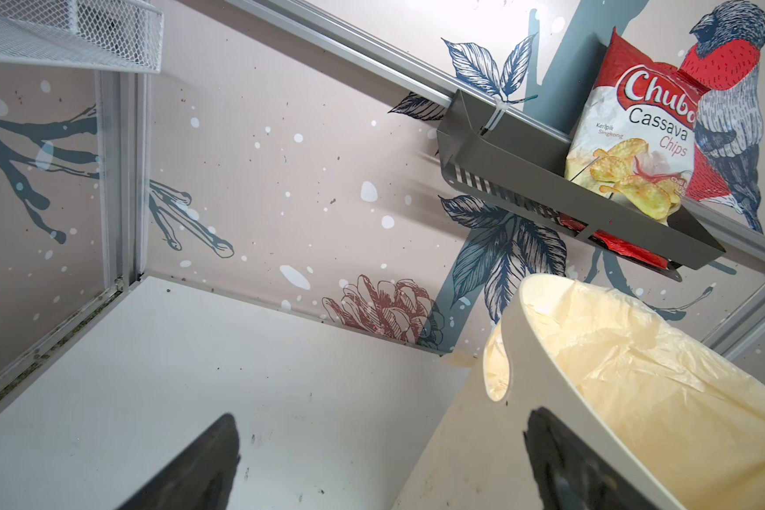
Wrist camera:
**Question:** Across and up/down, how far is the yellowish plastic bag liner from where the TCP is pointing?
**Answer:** 285 millimeters right, then 151 millimeters down

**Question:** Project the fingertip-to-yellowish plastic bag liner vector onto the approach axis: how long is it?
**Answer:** 99 millimeters

